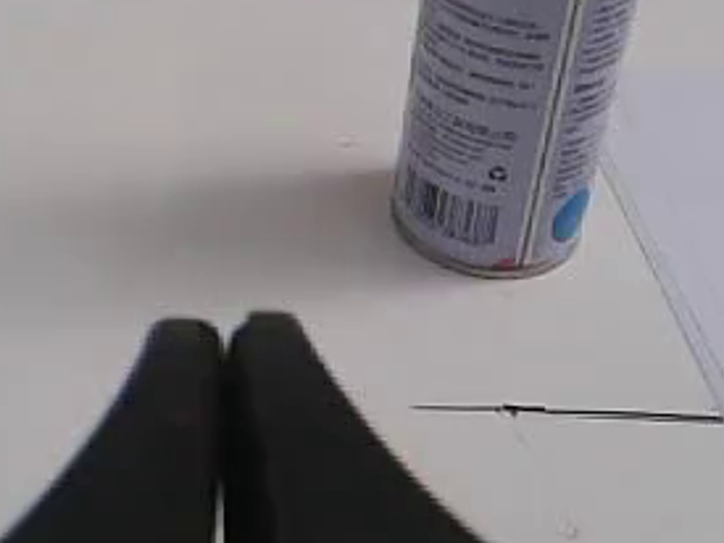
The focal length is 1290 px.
[request] Which one is closer up, point <327, 11> or point <598, 138>?
[reply] point <598, 138>
[request] More than 800 mm between the camera and point <122, 301>? Write 1 for yes and 0 for no.
[reply] 0
[request] How much more depth does point <614, 220> have than point <572, 112> (millimetres)? A rough figure will do. Leave out the unit.
[reply] 69
[request] Is point <572, 528> nearer than 100 mm to the camera or not? Write 1 for yes and 0 for no.
[reply] 0
[request] Tell me the distance between point <122, 301> and point <572, 112>. Report lengths in millimetres. A rough figure will do. Leave out the unit.
[reply] 142
[request] So how far away from us is point <188, 272> in this picture (millimetres)? A rough figure will do. Leave out the unit.
[reply] 399
